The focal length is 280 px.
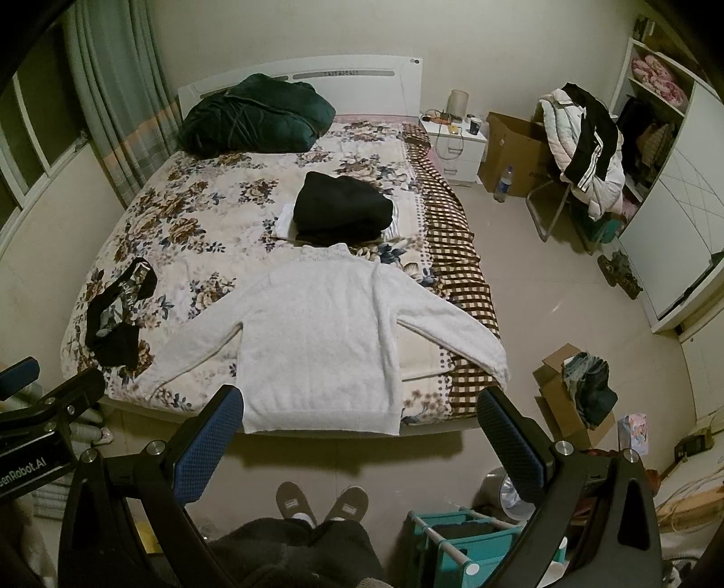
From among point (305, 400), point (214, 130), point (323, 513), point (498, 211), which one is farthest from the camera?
point (498, 211)

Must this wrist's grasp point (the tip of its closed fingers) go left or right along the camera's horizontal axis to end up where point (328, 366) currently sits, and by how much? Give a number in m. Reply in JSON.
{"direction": "left", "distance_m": 0.084}

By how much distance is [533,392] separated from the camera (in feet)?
3.72

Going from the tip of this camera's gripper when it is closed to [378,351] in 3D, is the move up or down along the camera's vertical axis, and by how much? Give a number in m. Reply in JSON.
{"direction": "down", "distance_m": 0.085}

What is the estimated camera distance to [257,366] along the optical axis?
0.73m

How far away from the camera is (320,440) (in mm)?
1036

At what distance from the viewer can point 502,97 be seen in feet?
4.83

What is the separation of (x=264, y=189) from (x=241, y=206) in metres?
0.14

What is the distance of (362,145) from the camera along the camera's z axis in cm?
134.3

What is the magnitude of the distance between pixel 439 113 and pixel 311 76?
97.2 cm

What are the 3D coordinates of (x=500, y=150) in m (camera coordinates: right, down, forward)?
(1.029, -1.146, 1.593)

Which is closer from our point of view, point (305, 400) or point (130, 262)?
point (305, 400)

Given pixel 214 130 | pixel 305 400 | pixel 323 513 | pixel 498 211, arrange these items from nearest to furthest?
pixel 305 400 → pixel 323 513 → pixel 214 130 → pixel 498 211

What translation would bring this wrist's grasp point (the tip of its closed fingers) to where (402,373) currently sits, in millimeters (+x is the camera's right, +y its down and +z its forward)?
(113, 140, 592)

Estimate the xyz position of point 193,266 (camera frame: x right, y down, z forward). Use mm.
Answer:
(-616, -153, 892)

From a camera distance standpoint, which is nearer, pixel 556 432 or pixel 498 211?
pixel 556 432

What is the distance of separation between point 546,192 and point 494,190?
502 millimetres

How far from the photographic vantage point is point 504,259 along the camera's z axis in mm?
1575

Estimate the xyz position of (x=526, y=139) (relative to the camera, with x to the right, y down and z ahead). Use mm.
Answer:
(1178, -1179, 1422)

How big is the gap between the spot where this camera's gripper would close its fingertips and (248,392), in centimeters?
66.7

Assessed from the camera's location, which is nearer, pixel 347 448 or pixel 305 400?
pixel 305 400

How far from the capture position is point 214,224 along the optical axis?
1.00 m

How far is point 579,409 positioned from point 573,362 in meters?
0.22

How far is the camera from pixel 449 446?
1.02 meters

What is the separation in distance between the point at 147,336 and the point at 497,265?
180.9cm

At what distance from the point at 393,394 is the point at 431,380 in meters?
0.12

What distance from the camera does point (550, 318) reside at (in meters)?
1.35
